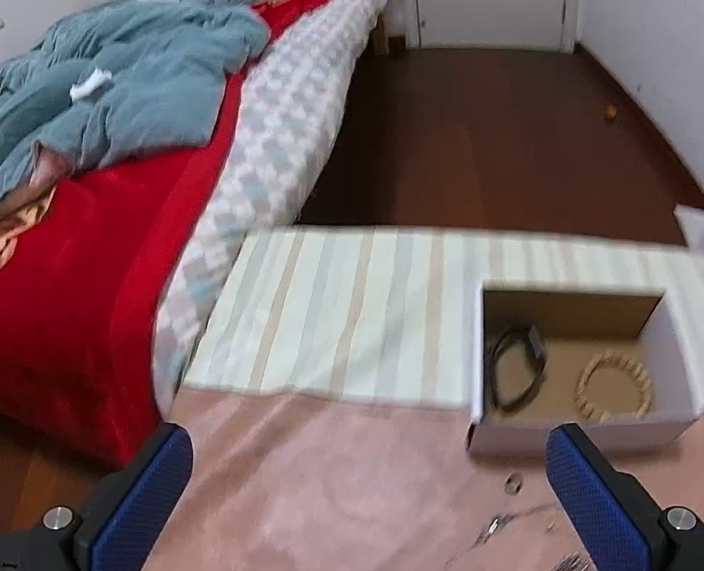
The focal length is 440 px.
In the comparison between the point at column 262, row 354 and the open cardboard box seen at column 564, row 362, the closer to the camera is the open cardboard box seen at column 564, row 362.
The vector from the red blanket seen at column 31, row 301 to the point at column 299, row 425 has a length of 15.1 in.
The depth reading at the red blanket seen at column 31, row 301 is 17.4 in.
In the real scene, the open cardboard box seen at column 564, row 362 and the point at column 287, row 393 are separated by 10.1 in, point to point.
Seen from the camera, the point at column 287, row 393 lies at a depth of 15.0 in.
